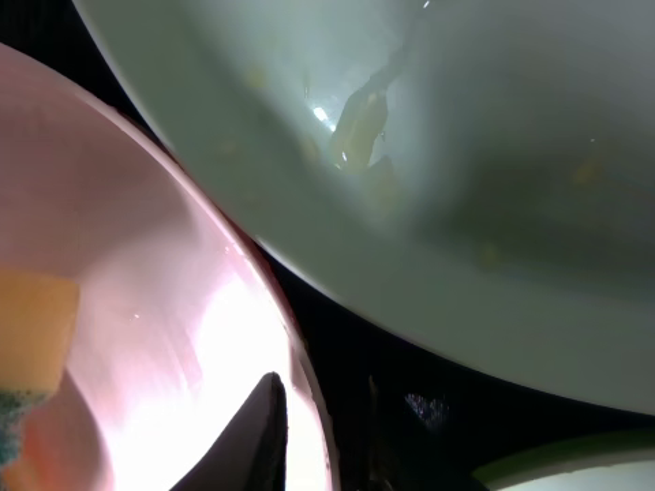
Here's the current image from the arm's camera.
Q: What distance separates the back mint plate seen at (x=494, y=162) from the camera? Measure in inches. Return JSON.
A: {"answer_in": 3.2}
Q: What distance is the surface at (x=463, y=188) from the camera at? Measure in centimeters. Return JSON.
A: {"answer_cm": 8.5}
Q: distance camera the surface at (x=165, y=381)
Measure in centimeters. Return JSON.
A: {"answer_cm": 11.7}
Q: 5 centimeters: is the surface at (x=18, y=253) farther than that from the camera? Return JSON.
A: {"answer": true}
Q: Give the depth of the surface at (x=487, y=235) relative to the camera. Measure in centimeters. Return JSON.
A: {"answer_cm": 8.7}
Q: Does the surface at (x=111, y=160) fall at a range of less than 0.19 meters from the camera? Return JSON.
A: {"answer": true}
